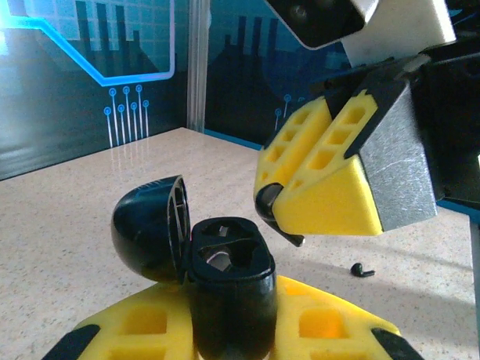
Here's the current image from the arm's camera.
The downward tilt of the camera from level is 26 deg.
